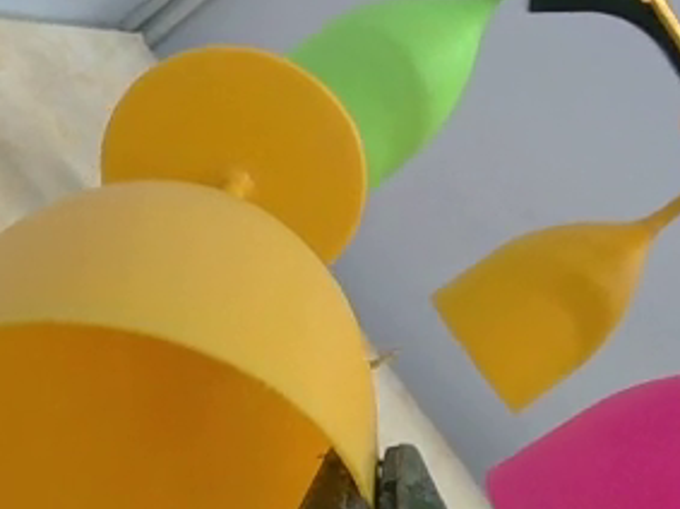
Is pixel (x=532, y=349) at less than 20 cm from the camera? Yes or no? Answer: no
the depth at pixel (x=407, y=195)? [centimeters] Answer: 88.2
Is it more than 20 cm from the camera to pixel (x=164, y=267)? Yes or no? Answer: no
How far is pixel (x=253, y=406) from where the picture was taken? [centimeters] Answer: 17.4
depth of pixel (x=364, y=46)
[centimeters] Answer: 45.0
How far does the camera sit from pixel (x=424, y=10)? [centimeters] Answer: 45.7
